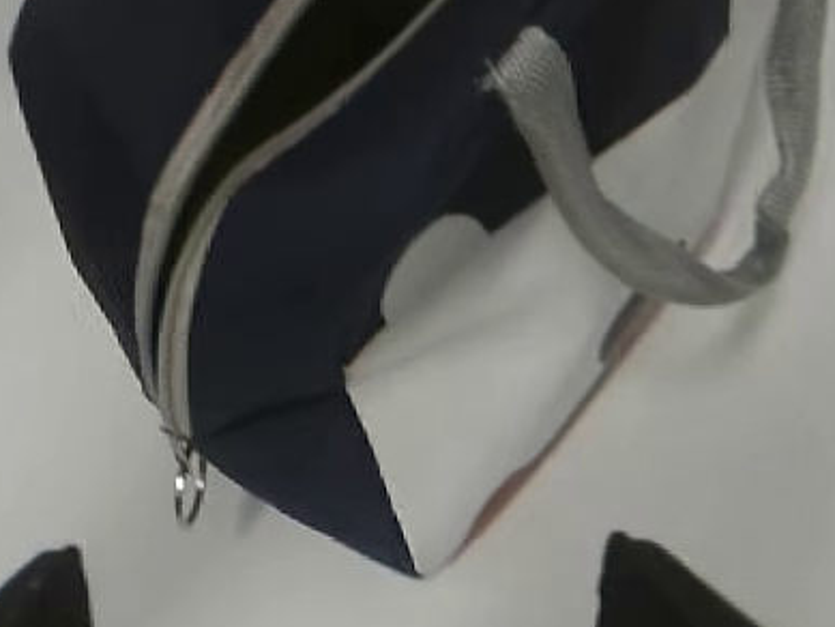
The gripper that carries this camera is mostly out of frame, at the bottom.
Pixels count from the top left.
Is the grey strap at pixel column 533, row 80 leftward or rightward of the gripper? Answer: right
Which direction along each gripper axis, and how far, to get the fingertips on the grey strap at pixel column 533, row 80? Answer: right: 4.0 cm, up: 4.4 cm, forward: 11.2 cm
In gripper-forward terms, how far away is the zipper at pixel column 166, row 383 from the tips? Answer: 17.7 cm
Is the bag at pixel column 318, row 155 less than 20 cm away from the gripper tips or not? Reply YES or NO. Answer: YES
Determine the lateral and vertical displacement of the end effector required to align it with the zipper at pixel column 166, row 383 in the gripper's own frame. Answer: left: 4.7 cm, down: 4.8 cm
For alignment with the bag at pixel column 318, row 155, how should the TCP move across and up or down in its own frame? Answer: left: 0.2 cm, up: 2.5 cm
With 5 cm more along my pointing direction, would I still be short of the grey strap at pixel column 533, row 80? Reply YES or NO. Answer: YES
